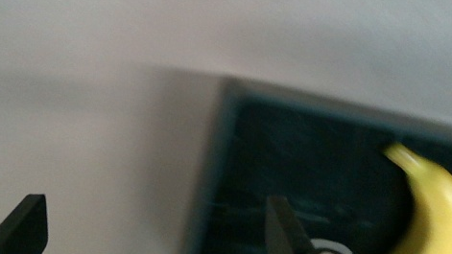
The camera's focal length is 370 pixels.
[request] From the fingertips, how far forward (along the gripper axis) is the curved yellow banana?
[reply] 157 mm
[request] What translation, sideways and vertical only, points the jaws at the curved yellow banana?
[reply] right: 239 mm / down: 102 mm
